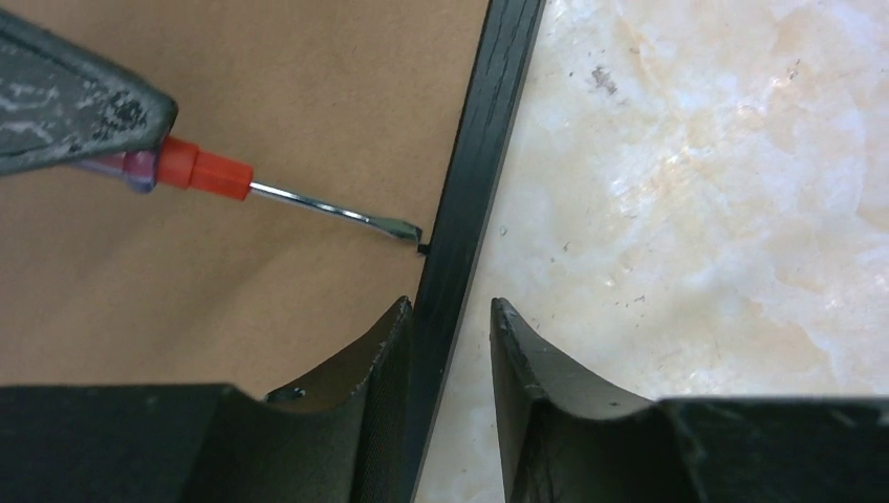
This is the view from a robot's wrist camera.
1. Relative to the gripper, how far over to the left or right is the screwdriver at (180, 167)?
7.0 cm to the left
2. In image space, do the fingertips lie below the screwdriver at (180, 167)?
yes
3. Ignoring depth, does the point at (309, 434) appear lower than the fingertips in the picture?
yes
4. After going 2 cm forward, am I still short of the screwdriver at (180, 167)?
no
